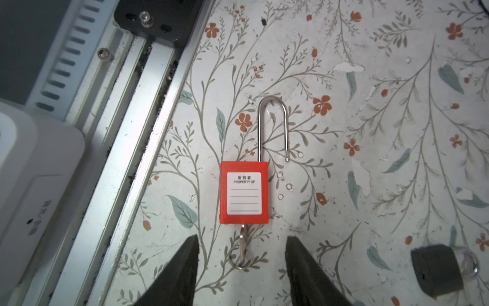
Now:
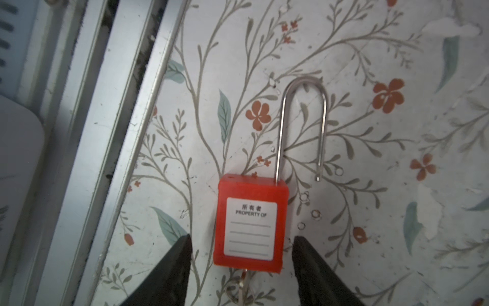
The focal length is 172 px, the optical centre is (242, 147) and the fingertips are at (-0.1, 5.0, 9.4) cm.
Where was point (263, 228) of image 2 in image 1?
[253, 191]
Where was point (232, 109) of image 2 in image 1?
[226, 119]
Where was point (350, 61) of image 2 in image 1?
[297, 87]
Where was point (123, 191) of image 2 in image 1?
[144, 184]
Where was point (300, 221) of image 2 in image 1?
[279, 193]
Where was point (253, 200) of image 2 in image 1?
[245, 172]
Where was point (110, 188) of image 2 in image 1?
[133, 184]
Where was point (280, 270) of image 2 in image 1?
[268, 224]
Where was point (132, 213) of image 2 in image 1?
[151, 202]
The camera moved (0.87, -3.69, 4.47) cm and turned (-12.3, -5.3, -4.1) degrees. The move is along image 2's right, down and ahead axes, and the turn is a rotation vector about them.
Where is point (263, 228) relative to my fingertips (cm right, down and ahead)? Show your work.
In image 1: (253, 191)
Lens distortion: small
With the camera's turn undone = (253, 191) rotated by (12.3, 5.3, 4.1) degrees = (267, 155)
Parallax in y = 155 - 228 = -73 px
Pixels from centre = 155 - 147 = 8 px
Depth = (focal length * move down - pixels from centre * move ahead) / parallax = (172 * (-3.69) - 8 * 4.47) / (-73) = (-634.68 - 35.76) / (-73) = -670.44 / (-73) = 9.2 cm
Right of the camera ~ 1.1 cm
Down from the camera ~ 4.0 cm
From the fingertips = (right, down, depth) - fingertips = (1.1, 4.0, 9.2) - (-0.1, 5.0, 9.4) = (1.2, -1.0, -0.2) cm
Between the fingers? maybe
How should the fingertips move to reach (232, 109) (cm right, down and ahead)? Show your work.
In image 1: (226, 119)
Lens distortion: small
With the camera's turn undone = (226, 119) rotated by (12.3, 5.3, 4.1) degrees = (245, 79)
Parallax in y = 79 - 109 = -30 px
Pixels from centre = 79 - 147 = -68 px
Depth = (focal length * move down - pixels from centre * move ahead) / parallax = (172 * (-3.69) - (-68) * 4.47) / (-30) = (-634.68 - (-303.96)) / (-30) = -330.72 / (-30) = 11.0 cm
Right of the camera = (x - centre x) * depth / focal length = (232 - 242) * 11.0 / 172 = -0.6 cm
Down from the camera = (y - centre y) * depth / focal length = (109 - 147) * 11.0 / 172 = -2.4 cm
From the fingertips = (right, down, depth) - fingertips = (-0.6, -2.4, 11.0) - (-0.1, 5.0, 9.4) = (-0.5, -7.4, 1.6) cm
Between the fingers? no
